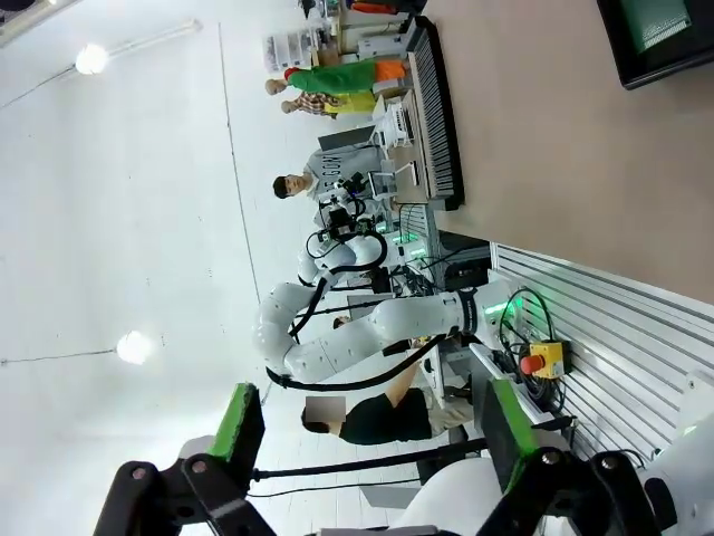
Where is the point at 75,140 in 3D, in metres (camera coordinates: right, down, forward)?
(-4.084, -1.957, 4.535)

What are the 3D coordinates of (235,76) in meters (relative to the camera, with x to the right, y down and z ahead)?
(-1.651, -2.677, 4.769)

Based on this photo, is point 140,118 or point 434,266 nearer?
point 434,266

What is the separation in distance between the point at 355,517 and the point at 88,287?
4.875 metres

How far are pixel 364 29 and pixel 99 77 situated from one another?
3787mm

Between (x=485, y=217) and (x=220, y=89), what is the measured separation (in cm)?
512.9

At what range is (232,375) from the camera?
18.703ft

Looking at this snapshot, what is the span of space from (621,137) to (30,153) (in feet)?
22.181

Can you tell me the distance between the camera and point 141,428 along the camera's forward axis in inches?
171.12

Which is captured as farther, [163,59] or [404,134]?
[163,59]

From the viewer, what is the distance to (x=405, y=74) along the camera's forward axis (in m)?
3.887

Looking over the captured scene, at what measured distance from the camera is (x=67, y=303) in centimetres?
496.1

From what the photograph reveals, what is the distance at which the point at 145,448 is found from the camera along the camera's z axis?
154.35 inches

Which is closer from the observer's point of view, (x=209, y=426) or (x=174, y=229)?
(x=209, y=426)

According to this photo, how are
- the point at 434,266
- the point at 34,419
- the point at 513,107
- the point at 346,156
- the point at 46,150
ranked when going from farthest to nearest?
the point at 46,150, the point at 34,419, the point at 346,156, the point at 434,266, the point at 513,107

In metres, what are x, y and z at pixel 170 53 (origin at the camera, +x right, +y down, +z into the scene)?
(-2.606, -3.078, 4.524)

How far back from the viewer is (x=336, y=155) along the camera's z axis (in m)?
2.924

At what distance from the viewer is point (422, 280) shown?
7.620 feet

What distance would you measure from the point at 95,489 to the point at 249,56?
18.265 ft

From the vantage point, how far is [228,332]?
5.569 m

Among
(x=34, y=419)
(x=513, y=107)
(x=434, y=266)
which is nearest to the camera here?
(x=513, y=107)

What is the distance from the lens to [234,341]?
18.410 feet

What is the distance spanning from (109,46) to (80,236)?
9.086 feet
